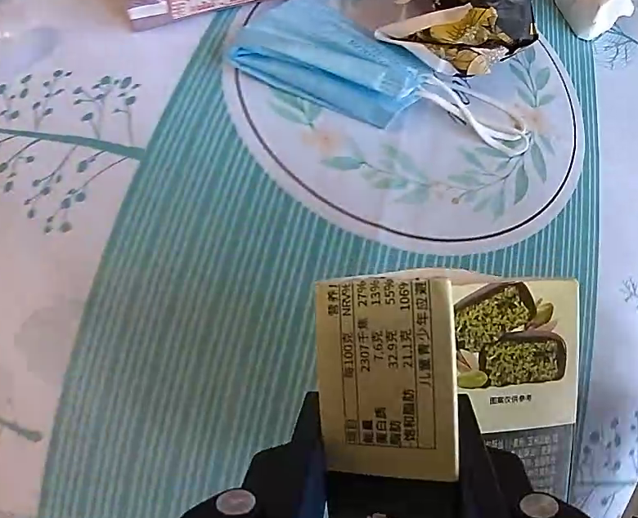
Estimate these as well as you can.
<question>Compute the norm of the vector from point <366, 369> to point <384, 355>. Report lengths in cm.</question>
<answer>approx. 0.5 cm</answer>
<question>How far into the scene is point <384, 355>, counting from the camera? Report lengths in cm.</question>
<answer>approx. 9.7 cm</answer>
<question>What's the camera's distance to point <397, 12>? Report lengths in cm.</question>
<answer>approx. 26.2 cm</answer>
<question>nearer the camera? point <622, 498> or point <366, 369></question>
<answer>point <366, 369></answer>
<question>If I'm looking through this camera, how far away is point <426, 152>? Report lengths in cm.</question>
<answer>approx. 23.6 cm</answer>
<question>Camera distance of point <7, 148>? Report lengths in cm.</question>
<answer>approx. 20.3 cm</answer>
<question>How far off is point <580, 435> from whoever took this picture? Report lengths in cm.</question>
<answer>approx. 20.5 cm</answer>
